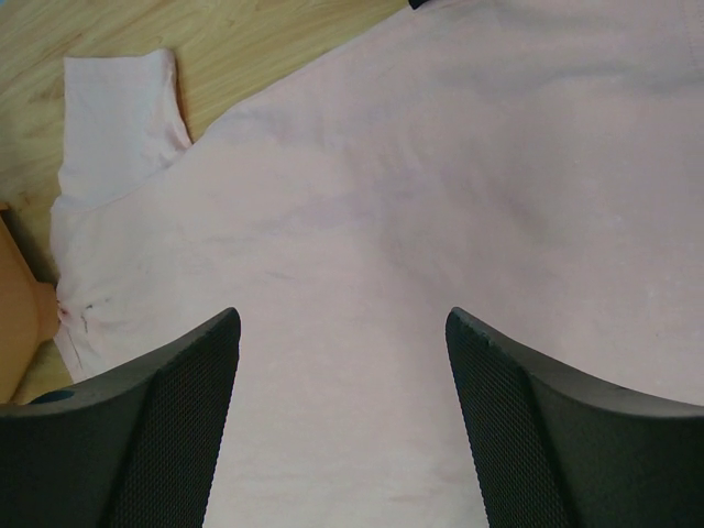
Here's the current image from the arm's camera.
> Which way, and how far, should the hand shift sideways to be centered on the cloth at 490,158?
Probably 0.097m right.
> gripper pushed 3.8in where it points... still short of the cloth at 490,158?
yes
